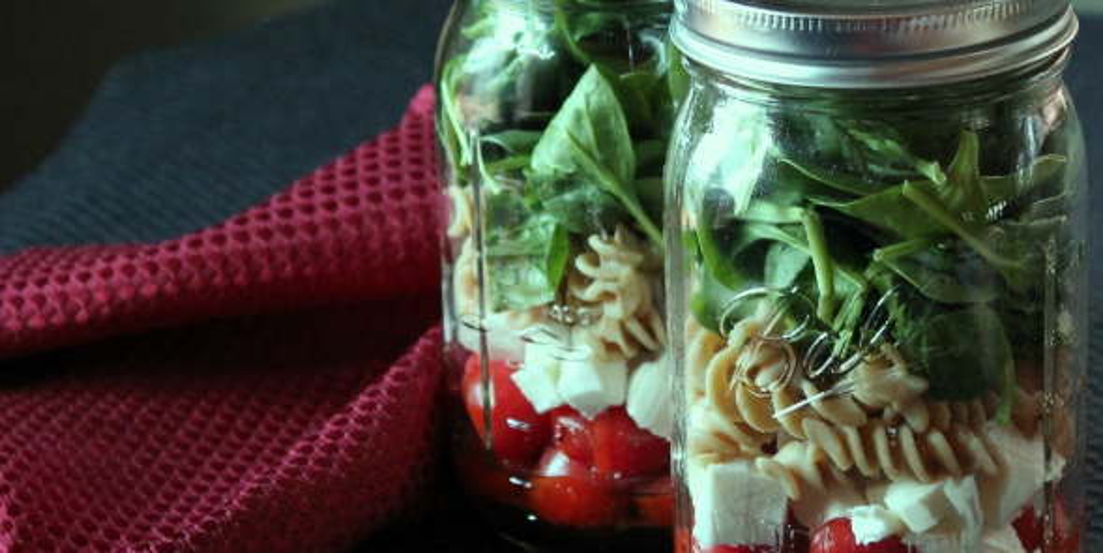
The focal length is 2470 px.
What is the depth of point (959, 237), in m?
0.54
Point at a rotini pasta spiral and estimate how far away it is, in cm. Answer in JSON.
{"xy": [901, 450], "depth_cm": 55.1}
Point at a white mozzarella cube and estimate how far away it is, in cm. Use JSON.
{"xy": [1010, 475], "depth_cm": 56.2}
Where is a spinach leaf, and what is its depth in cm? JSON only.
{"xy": [594, 147], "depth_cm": 61.2}
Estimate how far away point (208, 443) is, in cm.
72.2
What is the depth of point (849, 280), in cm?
54.3
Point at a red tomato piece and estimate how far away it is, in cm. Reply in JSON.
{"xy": [504, 413], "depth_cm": 67.3}
